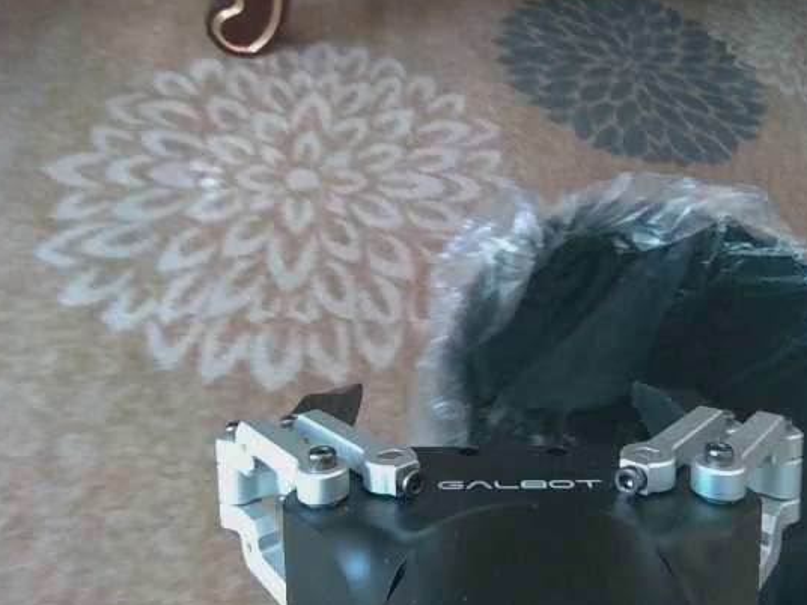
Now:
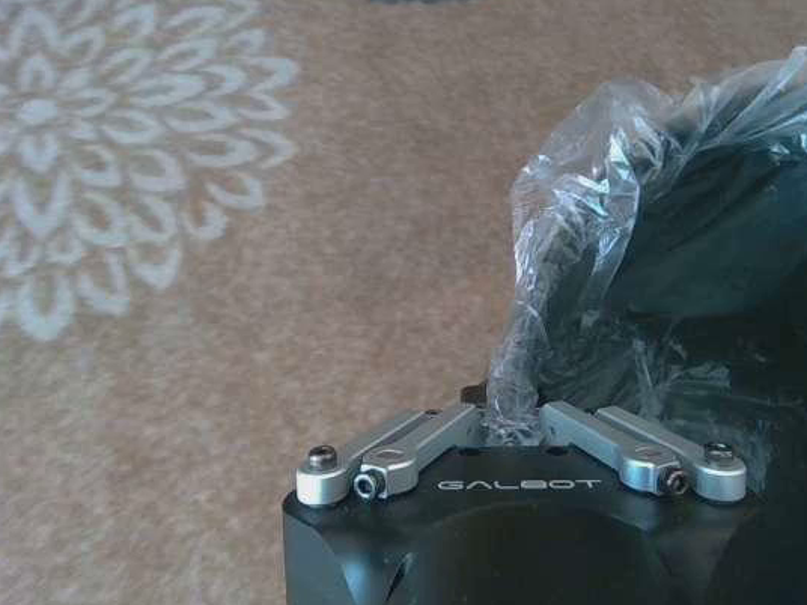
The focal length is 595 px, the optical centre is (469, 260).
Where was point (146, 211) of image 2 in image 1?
[377, 291]
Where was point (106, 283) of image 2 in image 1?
[331, 350]
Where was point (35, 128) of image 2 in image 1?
[297, 194]
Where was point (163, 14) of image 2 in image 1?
[418, 120]
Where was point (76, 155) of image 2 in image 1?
[326, 225]
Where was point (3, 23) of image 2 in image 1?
[290, 101]
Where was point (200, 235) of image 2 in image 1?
[420, 327]
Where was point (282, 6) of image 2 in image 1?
[519, 136]
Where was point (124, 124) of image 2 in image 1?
[371, 207]
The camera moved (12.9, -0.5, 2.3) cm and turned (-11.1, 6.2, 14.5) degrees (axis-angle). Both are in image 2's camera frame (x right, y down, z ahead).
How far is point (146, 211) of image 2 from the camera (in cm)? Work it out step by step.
Same point in image 1: (377, 291)
Lens distortion: small
Without the rotation = (377, 291) rotated by (11.1, -6.2, -14.5) degrees = (306, 207)
Shift in x = 306 − 146 = 160 px
Pixels from centre = 306 − 469 = -163 px
Depth = (focal length × move right − pixels from centre × move ahead) ÷ shift = (595 × 12.9 − (-163) × 2.3) ÷ 160 = (7675.5 − (-374.9)) ÷ 160 = 8050.4 ÷ 160 = 50.3 cm
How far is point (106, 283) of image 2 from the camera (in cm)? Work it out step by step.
Same point in image 1: (331, 350)
Lens distortion: small
Without the rotation = (331, 350) rotated by (11.1, -6.2, -14.5) degrees = (278, 276)
Shift in x = 278 − 106 = 172 px
Pixels from centre = 278 − 469 = -191 px
Depth = (focal length × move right − pixels from centre × move ahead) ÷ shift = (595 × 12.9 − (-191) × 2.3) ÷ 172 = (7675.5 − (-439.3)) ÷ 172 = 8114.8 ÷ 172 = 47.2 cm
